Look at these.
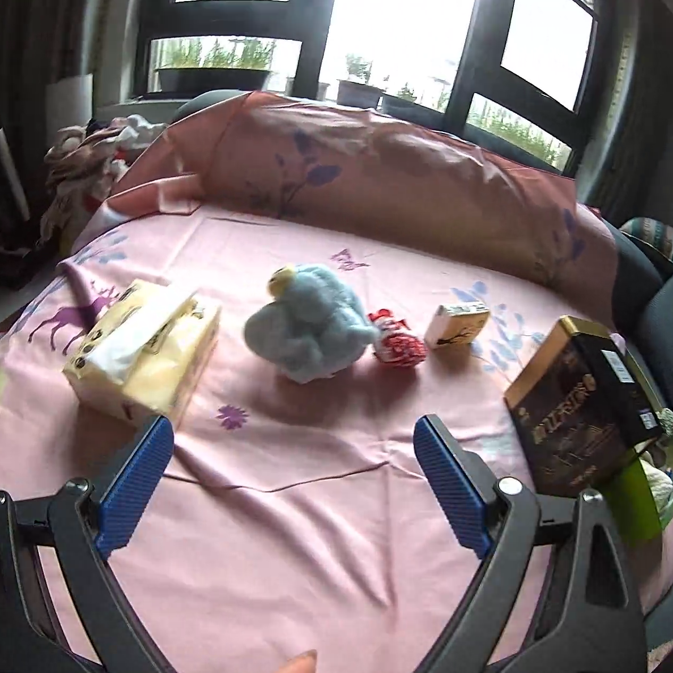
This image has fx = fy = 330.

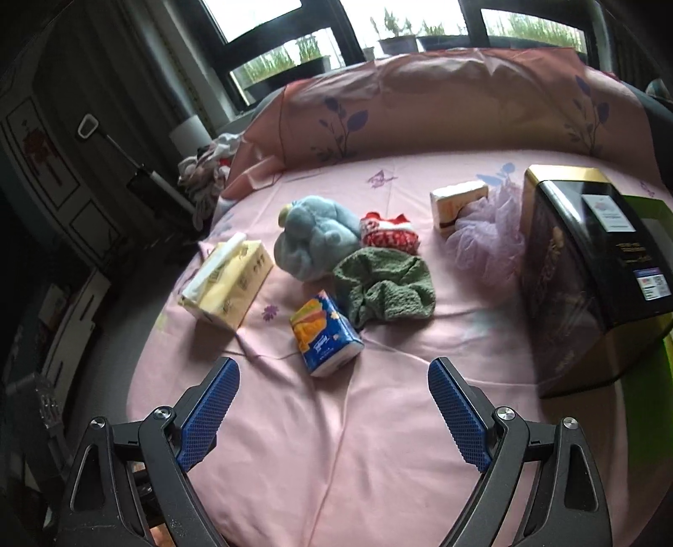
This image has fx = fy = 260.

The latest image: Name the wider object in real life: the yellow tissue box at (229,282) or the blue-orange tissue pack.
yellow tissue box
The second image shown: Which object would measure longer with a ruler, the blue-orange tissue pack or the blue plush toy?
blue plush toy
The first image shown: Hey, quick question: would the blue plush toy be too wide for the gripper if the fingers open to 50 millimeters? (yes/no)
Yes
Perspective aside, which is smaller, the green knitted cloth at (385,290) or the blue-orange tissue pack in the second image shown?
blue-orange tissue pack
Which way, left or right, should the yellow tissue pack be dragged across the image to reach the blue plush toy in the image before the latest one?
right
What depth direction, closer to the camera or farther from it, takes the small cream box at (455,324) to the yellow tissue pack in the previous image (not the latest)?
closer
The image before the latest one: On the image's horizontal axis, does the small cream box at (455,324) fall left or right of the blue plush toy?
right
